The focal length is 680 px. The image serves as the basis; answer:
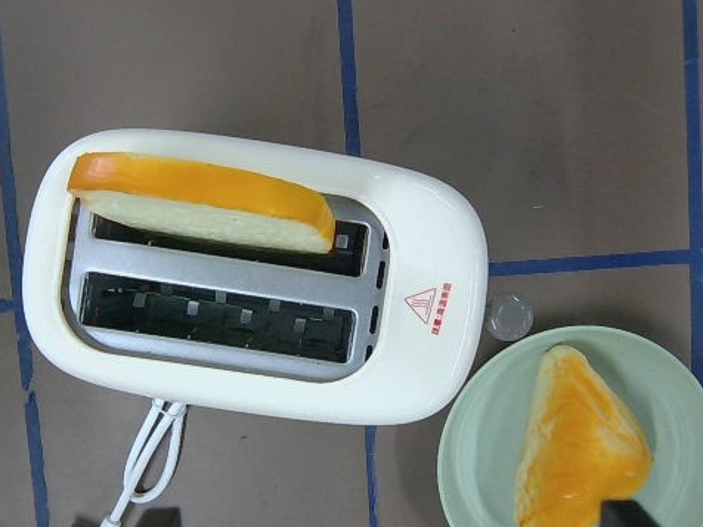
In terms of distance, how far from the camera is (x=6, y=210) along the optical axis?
18.83 inches

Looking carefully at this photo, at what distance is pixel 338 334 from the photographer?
1.104ft

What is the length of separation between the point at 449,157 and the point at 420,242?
177 mm

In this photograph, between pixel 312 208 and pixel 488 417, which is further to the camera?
pixel 488 417

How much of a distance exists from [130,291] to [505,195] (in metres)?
0.27

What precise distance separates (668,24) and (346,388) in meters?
0.35

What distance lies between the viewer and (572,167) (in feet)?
1.59

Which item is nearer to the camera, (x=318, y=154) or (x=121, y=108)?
(x=318, y=154)

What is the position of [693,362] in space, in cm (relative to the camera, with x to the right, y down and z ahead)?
(24.8, 7.2, 49.9)

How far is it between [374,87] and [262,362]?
235 mm

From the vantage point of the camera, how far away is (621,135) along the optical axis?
0.48 metres

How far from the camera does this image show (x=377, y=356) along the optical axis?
323mm

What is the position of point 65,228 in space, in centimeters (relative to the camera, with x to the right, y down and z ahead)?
(-13.3, -1.7, 31.6)

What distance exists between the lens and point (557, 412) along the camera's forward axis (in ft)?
1.50

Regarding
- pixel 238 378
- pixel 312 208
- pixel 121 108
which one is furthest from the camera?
pixel 121 108

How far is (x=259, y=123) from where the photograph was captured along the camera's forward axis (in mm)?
477

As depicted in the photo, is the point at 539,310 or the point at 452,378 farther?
the point at 539,310

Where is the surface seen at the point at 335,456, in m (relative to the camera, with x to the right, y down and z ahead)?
(-0.011, 0.141, 0.498)

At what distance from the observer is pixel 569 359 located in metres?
0.47

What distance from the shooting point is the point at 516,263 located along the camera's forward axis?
0.49 metres

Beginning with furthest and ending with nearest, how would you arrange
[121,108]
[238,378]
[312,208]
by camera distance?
[121,108], [238,378], [312,208]

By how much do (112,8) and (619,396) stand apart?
451 mm

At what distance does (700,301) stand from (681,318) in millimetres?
18
